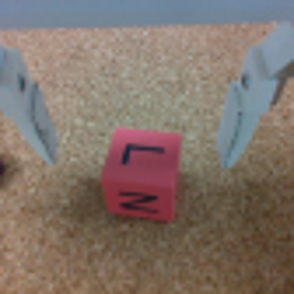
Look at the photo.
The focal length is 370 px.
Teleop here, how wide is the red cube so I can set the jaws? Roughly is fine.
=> Around 33 mm, I'd say.
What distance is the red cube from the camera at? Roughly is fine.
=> Looks like 174 mm.
